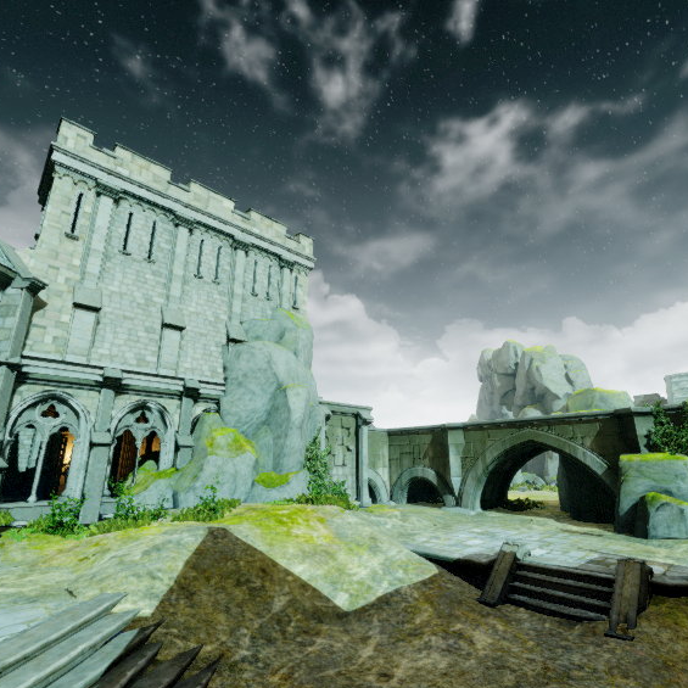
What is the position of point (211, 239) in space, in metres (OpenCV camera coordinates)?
(-7.12, -5.61, 21.25)

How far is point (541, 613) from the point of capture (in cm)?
938

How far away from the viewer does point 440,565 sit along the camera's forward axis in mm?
11829

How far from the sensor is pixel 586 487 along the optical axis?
18317mm

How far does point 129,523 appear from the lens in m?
13.6

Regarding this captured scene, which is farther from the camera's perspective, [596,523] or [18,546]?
[596,523]

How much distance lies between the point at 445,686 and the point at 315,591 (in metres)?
4.17

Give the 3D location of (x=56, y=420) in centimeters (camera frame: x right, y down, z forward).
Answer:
(-1086, 293, 1492)

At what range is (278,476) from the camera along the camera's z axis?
17.6 metres

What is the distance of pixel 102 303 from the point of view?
16771 millimetres

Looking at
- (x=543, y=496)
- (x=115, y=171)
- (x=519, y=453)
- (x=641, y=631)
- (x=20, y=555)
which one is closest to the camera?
(x=641, y=631)

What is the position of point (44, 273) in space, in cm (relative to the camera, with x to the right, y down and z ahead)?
(-1181, -276, 1569)

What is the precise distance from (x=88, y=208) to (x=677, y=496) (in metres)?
26.5

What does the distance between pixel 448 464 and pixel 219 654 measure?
18.0 meters

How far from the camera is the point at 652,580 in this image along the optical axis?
29.3 ft

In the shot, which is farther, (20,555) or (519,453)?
(519,453)

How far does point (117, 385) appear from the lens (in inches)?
626

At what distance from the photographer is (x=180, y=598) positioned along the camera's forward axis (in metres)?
8.50

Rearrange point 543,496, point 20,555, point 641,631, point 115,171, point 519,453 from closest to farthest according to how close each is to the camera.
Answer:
1. point 641,631
2. point 20,555
3. point 115,171
4. point 519,453
5. point 543,496

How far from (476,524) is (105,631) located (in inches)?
607

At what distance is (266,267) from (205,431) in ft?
33.9

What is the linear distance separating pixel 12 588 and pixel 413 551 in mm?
10437

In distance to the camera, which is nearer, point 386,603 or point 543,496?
point 386,603
